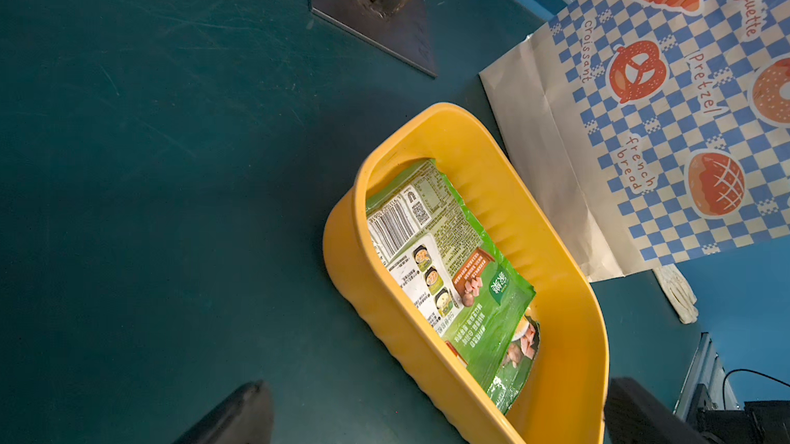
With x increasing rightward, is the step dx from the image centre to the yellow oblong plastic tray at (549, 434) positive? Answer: yes
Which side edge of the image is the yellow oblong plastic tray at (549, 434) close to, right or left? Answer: right
